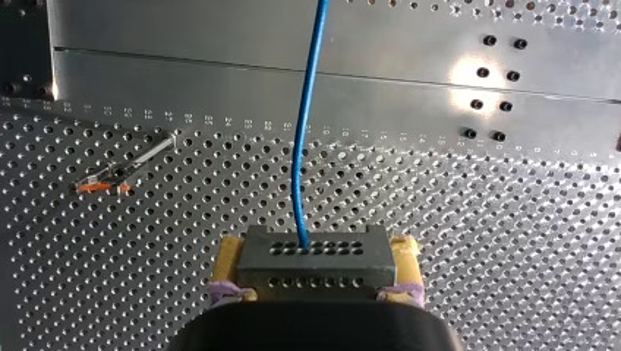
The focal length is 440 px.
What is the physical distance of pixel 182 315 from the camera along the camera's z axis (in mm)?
514

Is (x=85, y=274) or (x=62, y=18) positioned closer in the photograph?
(x=62, y=18)

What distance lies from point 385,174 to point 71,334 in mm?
410

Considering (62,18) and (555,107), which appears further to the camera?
(555,107)

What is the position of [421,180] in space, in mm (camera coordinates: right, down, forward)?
(115, -8, 468)

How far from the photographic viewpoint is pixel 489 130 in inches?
17.80

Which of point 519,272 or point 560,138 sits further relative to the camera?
point 519,272

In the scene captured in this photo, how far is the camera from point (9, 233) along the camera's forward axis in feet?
1.575

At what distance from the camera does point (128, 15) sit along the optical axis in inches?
16.34

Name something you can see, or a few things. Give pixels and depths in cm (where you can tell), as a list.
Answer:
- blue cable [302,132]
- orange clip [110,180]: 31.4 cm
- grey perforated connector [315,256]

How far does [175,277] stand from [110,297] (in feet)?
0.261

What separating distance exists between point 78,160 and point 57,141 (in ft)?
0.088

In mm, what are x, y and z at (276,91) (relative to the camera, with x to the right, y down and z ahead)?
(-36, -96, 438)

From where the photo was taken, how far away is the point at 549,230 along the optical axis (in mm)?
487

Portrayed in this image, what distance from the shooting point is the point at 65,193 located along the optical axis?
1.535 ft

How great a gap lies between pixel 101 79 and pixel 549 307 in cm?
55.0

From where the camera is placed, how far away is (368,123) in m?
0.449

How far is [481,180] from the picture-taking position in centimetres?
46.9
